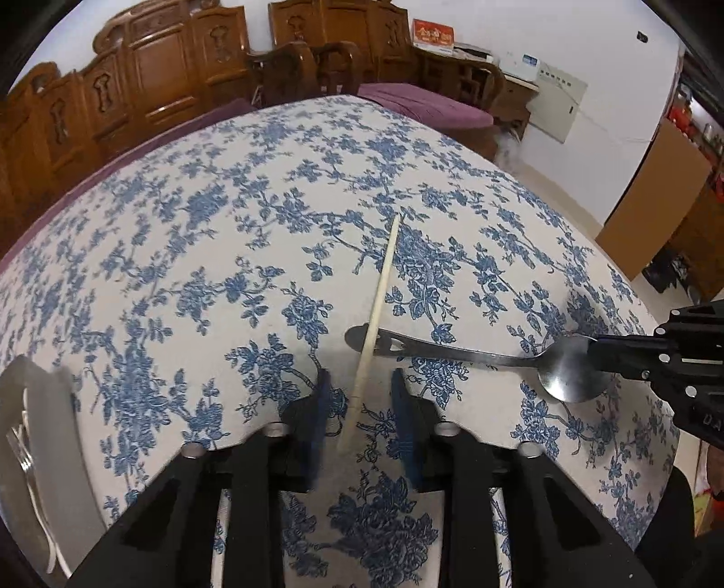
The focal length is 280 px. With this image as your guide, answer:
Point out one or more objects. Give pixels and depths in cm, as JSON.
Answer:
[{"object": "chopstick", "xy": [378, 311], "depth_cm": 18.0}]

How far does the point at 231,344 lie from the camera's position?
0.525 feet

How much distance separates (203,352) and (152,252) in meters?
0.129

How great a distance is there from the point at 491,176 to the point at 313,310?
293mm

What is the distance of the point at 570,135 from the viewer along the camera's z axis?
977mm

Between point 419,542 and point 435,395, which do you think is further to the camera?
point 435,395

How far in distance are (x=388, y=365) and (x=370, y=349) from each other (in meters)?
0.015

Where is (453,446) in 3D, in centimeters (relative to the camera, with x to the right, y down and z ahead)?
(2.7, 4.0, 7.0)

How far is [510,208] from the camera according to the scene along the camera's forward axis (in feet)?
0.873

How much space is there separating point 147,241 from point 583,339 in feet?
1.168

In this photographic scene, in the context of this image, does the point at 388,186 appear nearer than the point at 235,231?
No

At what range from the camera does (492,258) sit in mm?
217

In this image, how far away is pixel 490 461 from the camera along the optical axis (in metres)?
0.063

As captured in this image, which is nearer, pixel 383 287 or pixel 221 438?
pixel 221 438

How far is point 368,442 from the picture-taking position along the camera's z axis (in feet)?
0.444

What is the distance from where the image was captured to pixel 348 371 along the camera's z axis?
6.19 inches

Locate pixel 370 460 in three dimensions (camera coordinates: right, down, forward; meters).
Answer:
(0.005, 0.080, 0.130)

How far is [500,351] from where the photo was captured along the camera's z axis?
0.555 ft
